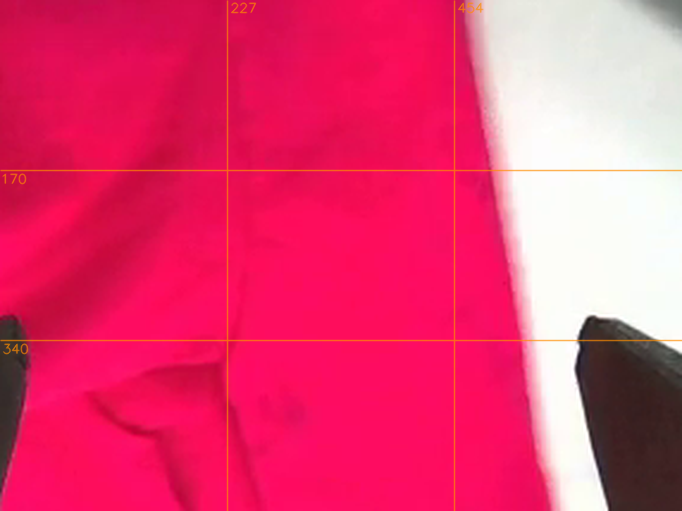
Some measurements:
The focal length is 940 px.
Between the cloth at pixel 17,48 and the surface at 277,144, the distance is 7.2 cm.
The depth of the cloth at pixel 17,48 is 21.7 cm.
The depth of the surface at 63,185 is 23.0 cm.
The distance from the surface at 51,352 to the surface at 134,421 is 4.3 cm.
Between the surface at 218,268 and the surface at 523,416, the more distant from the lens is the surface at 523,416.
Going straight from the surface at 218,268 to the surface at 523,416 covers 13.3 cm.
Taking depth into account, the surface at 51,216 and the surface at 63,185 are 0.9 cm apart.
